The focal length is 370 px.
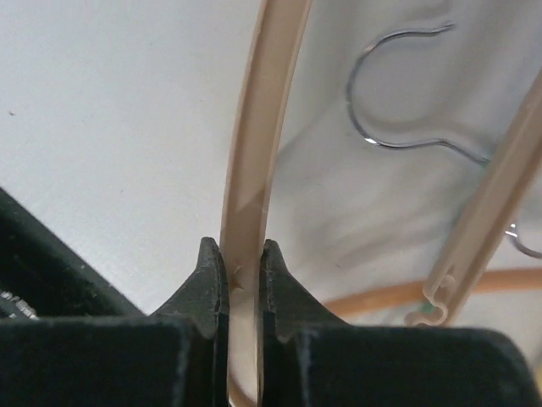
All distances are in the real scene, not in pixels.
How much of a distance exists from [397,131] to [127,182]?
127mm

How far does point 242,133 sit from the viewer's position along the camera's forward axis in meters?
0.11

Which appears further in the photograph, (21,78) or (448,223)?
(448,223)

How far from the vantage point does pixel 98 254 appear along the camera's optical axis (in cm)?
18.0

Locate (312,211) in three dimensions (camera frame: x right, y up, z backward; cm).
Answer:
(2.0, -0.4, -17.7)

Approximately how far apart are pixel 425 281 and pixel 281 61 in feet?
0.43

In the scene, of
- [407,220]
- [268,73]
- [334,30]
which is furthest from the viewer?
[407,220]

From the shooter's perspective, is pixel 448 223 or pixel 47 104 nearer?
pixel 47 104

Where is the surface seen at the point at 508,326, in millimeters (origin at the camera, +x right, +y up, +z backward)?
(124, -65, -197)

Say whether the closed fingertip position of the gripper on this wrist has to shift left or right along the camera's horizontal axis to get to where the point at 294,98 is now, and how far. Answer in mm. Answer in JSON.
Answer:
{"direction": "right", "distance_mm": 20}

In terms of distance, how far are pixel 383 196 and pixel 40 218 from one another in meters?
0.17

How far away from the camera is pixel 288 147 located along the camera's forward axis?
0.551ft

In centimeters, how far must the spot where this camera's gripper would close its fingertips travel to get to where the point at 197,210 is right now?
3.8

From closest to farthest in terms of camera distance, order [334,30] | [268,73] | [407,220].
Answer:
[268,73], [334,30], [407,220]

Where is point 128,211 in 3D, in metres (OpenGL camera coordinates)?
(-0.070, -0.004, -0.174)

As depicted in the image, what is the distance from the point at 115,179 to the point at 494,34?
179 mm

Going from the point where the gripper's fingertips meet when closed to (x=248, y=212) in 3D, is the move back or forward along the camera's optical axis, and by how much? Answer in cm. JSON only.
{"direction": "back", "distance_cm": 3.7}

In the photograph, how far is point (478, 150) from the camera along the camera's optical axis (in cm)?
17.2

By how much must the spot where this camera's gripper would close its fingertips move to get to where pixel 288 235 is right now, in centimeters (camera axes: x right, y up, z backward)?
(1.8, 0.1, -3.0)

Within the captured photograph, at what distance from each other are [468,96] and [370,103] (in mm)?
43

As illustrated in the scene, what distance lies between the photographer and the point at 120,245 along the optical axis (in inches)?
7.02

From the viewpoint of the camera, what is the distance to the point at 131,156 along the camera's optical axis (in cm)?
16.6

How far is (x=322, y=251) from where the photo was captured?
182 millimetres

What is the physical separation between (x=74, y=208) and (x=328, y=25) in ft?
0.47

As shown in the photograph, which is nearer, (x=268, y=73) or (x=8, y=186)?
(x=268, y=73)

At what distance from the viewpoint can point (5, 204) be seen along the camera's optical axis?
17.4cm

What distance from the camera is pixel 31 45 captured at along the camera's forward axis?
152 mm
